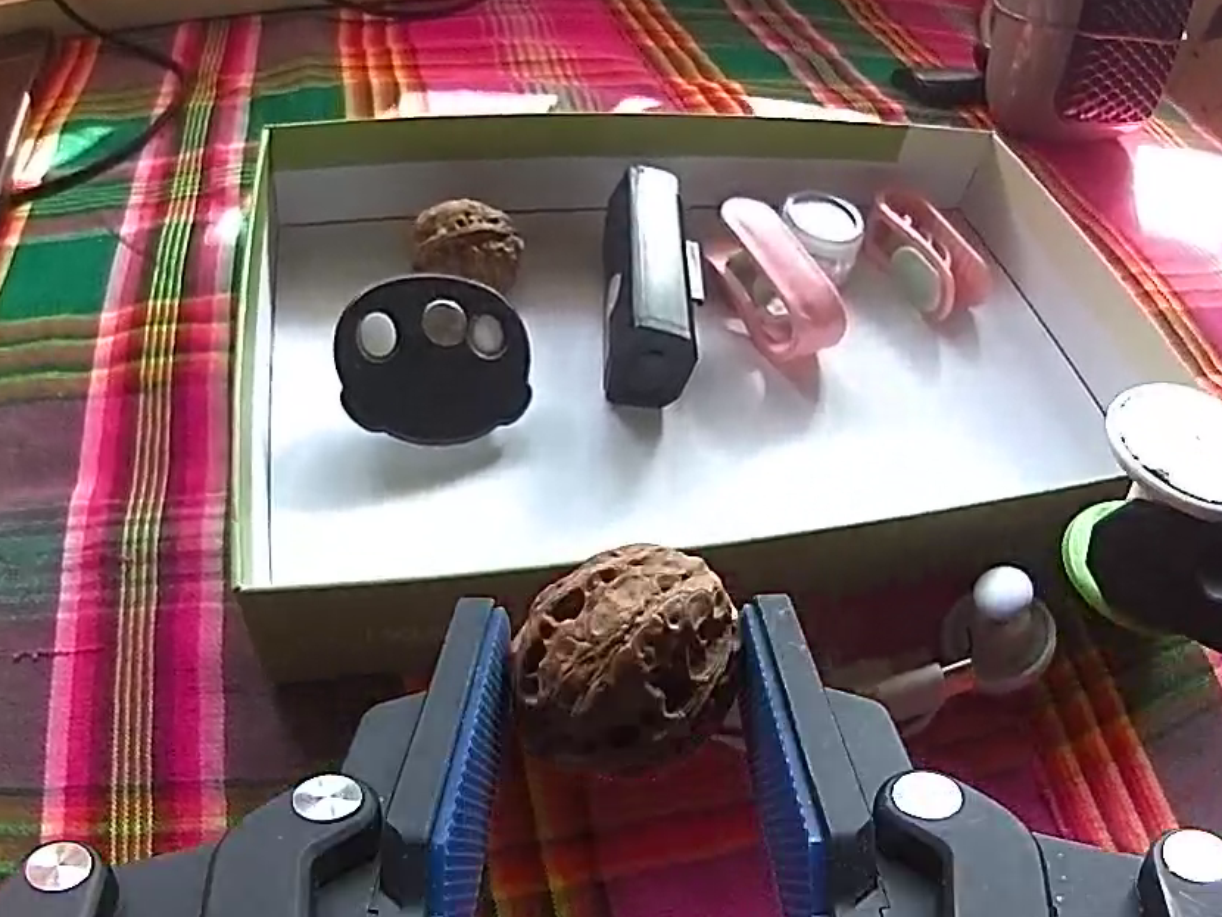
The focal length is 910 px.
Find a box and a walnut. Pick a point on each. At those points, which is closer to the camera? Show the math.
Box: pixel (926, 451), depth ≈ 23.1 cm
Walnut: pixel (623, 657), depth ≈ 10.4 cm
Compare the depths: 10.4 < 23.1
Answer: walnut
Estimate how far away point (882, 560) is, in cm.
18.0
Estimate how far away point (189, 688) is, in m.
0.159
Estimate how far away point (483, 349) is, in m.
0.211
